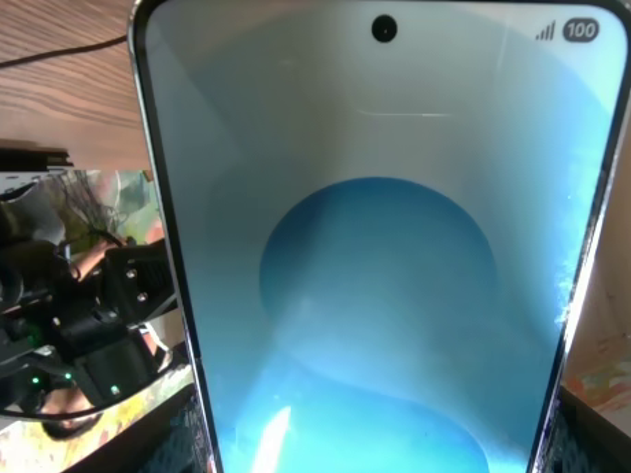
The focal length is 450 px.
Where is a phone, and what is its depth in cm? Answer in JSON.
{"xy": [383, 135], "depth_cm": 6.7}
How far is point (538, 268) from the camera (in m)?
0.07
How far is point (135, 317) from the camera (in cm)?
36.6
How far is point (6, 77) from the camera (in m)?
0.34
